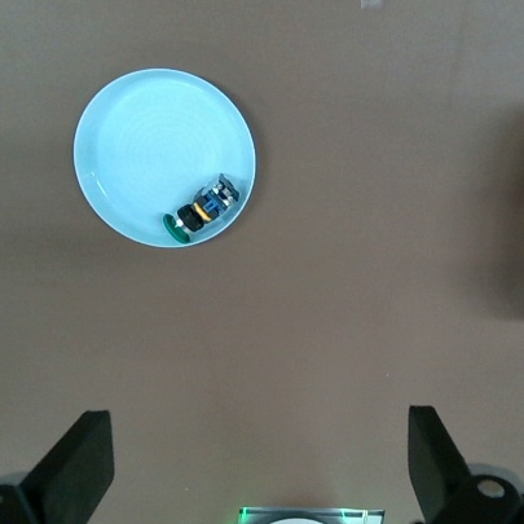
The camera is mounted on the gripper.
**What is the separation between the fingertips and the light blue plate seen at (159,133)? A rough figure will do.**
Approximately 42 centimeters.

